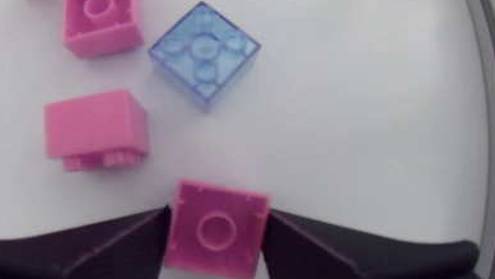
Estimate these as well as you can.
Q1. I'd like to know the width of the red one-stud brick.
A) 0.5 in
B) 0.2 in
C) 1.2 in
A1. C) 1.2 in

